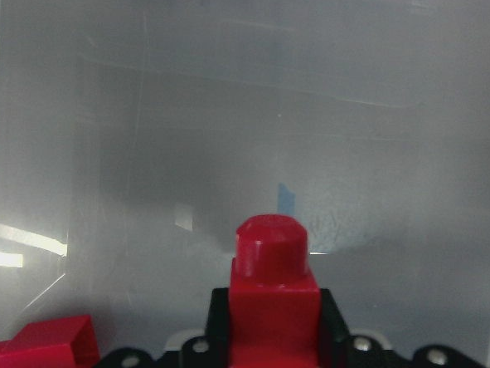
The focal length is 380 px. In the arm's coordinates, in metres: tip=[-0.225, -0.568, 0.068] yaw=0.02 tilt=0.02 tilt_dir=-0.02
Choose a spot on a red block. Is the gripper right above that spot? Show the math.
Red block: pixel (274, 292)
Going straight down, the gripper lands at: (274, 308)
Error right in the image ~ -0.002 m
Error up in the image ~ 0.015 m
Image right, in the arm's axes = (cos(yaw), sin(yaw)) = (cos(0.02), sin(0.02)) = (1.000, 0.020)
Image up, in the arm's axes = (-sin(yaw), cos(yaw)) = (-0.020, 1.000)
Move = error right * image right + error up * image up = -0.002 * (1.000, 0.020) + 0.015 * (-0.020, 1.000) = (-0.002, 0.015) m
Target = tip + move = (-0.225, -0.568) + (-0.002, 0.015) = (-0.227, -0.553) m
Distance to move = sqrt((-0.002)**2 + 0.015**2) = 0.015 m
Lined up (within 0.02 m)? 0.015 < 0.02, so yes
